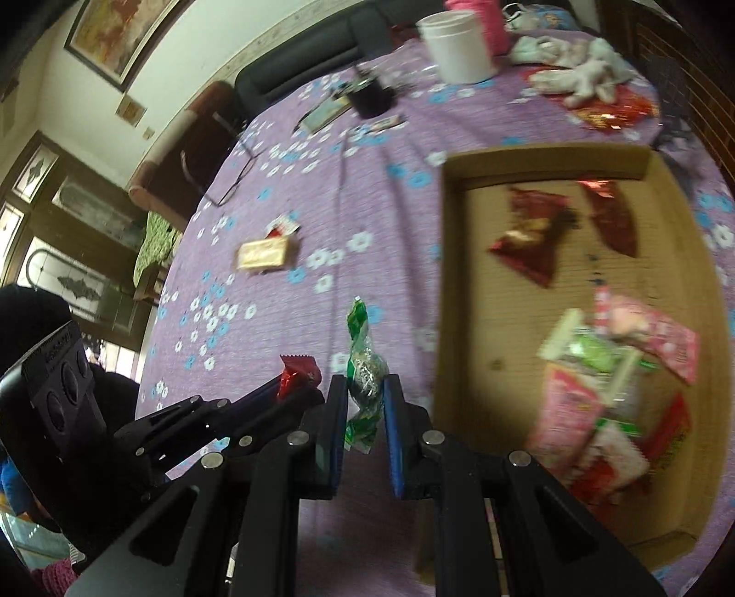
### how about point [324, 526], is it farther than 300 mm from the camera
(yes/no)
no

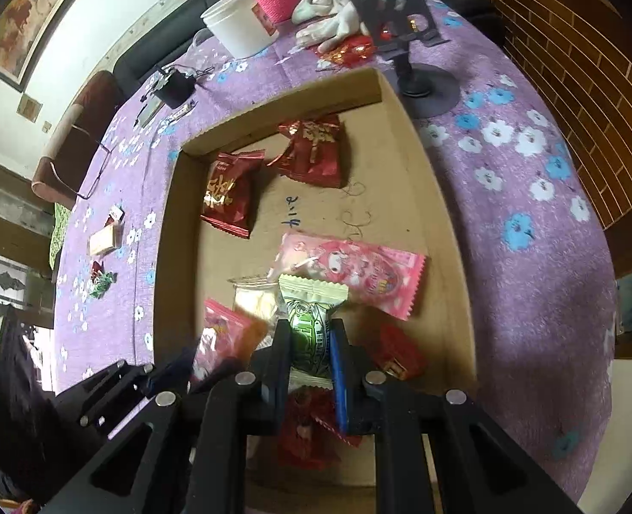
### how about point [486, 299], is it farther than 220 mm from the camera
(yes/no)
no

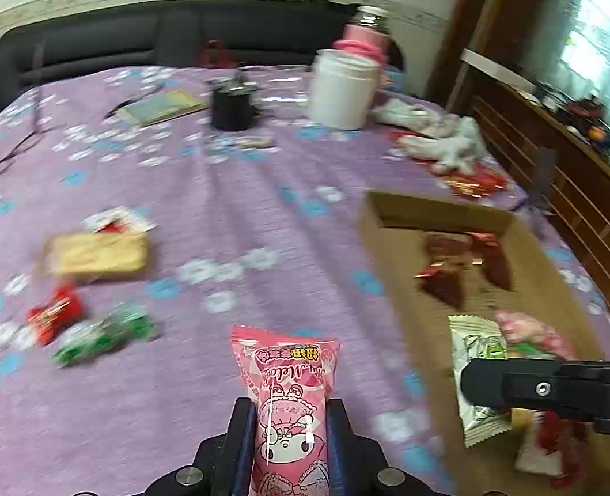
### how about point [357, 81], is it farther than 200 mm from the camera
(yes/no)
yes

